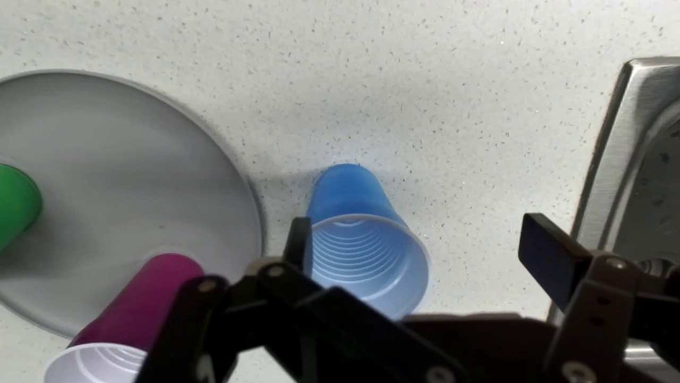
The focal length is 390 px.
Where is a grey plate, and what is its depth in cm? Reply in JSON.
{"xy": [147, 194], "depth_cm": 33.0}
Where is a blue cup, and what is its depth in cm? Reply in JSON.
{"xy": [369, 259], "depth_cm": 29.6}
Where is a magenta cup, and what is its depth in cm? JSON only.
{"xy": [107, 338], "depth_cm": 24.8}
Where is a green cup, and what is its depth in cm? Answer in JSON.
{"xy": [19, 193], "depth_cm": 30.6}
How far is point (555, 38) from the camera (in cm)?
29.0
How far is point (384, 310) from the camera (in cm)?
26.1
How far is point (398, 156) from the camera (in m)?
0.324
